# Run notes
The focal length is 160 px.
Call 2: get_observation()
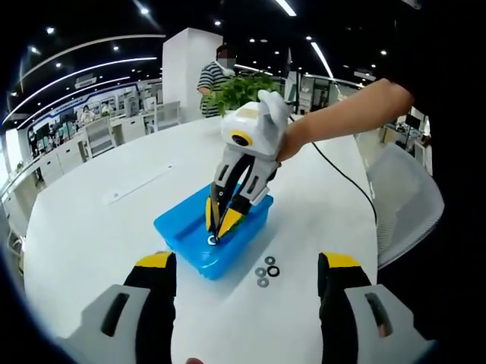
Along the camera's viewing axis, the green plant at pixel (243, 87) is 65 cm out.
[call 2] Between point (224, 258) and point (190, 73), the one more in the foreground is point (224, 258).
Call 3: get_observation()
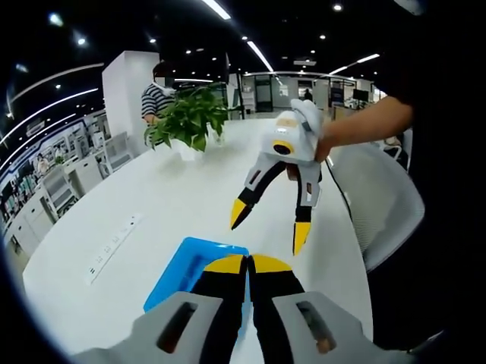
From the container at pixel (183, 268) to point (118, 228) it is 29 cm.
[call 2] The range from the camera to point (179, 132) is 88 cm.
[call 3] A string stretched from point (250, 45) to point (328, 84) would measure 325 cm.
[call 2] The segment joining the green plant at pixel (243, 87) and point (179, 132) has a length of 47 cm.
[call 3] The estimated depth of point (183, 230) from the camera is 36 cm.
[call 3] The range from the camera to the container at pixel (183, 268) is 25 cm.
